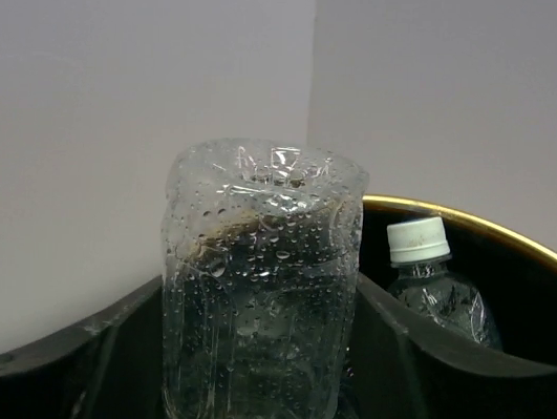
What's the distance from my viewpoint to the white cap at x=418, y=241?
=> 0.216 meters.
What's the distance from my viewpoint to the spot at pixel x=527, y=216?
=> 0.421 meters.
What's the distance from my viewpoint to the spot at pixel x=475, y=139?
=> 0.433 meters.
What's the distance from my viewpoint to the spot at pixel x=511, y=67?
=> 0.385 meters.
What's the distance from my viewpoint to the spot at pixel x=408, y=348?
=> 0.080 meters.
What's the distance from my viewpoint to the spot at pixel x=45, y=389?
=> 0.064 meters.
